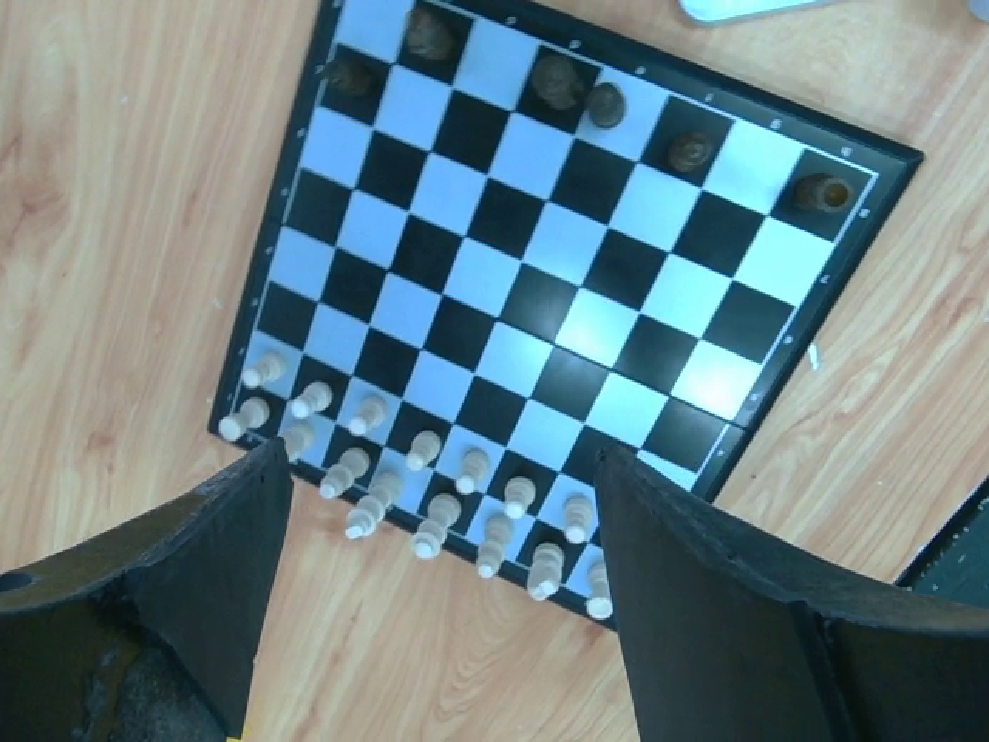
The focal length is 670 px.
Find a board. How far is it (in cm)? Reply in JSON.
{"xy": [557, 296], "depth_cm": 33.5}
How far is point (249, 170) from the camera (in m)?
0.374
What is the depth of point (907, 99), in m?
0.289
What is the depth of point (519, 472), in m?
0.369
